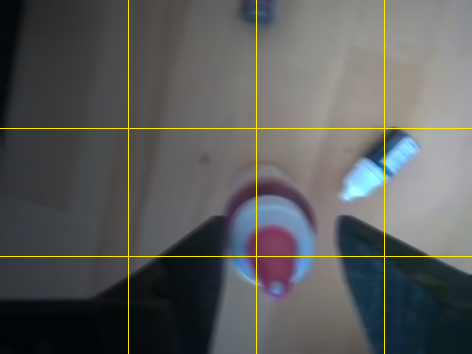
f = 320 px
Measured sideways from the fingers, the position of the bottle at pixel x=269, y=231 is 0.004 meters left.
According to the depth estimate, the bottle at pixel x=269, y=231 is 0.095 meters from the camera.
